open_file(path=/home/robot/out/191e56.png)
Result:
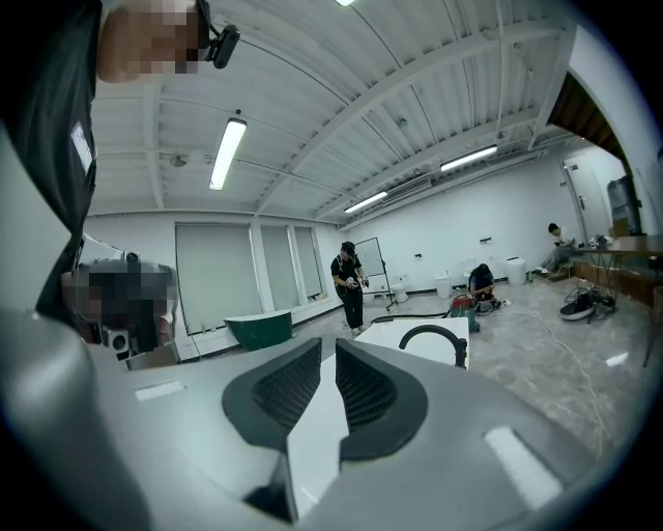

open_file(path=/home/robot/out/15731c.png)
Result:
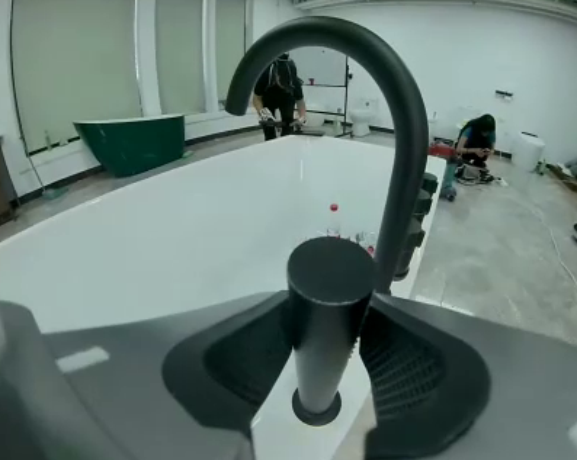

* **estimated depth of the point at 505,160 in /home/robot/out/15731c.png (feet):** 7.7
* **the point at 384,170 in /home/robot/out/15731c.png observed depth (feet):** 2.6
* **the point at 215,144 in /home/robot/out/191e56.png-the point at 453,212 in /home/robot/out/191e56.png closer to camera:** point at 215,144 in /home/robot/out/191e56.png
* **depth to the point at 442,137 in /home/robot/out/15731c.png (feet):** 10.2
